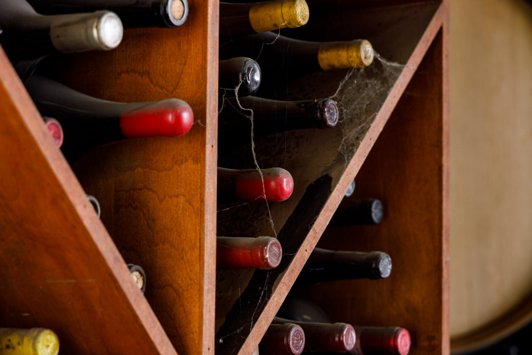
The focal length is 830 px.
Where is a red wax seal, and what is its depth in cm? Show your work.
Position in the image: (158, 120)
Endpoints: (120, 126), (193, 114)
Size in the image = sqrt((193 - 120)^2 + (126 - 114)^2) = 74 px
Physical size ≈ 5.8 cm
Distance from the camera = focal length * physical size / size in the image = 830 * 5.8 / 74 = 65.1 cm
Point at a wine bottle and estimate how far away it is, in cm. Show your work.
Position in the image: (106, 116)
Endpoints: (35, 105), (191, 127)
Size in the image = sqrt((191 - 35)^2 + (127 - 105)^2) = 158 px
Physical size ≈ 13.2 cm
Distance from the camera = focal length * physical size / size in the image = 830 * 13.2 / 158 = 69.3 cm
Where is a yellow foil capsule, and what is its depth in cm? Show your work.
Position in the image: (345, 54)
Endpoints: (318, 58), (373, 52)
Size in the image = sqrt((373 - 318)^2 + (58 - 52)^2) = 55 px
Physical size ≈ 6.0 cm
Distance from the camera = focal length * physical size / size in the image = 830 * 6.0 / 55 = 90.5 cm
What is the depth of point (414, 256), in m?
1.07
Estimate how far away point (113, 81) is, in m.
0.75
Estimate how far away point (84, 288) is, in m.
0.65
